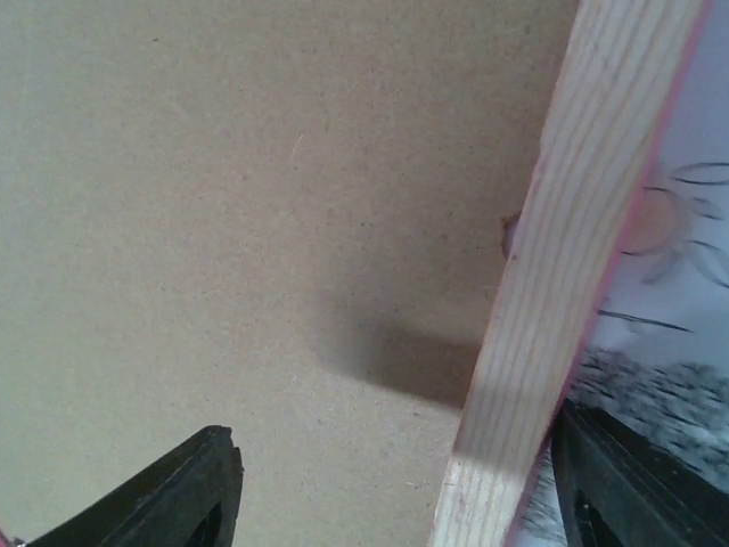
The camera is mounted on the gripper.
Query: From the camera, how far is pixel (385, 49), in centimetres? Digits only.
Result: 9.6
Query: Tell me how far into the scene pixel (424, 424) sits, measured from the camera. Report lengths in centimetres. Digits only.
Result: 10.9
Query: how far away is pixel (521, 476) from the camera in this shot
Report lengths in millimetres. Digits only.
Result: 91
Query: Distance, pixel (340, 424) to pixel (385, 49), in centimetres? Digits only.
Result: 8.6
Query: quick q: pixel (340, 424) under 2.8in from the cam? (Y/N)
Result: N
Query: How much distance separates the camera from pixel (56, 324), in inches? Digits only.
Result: 7.5
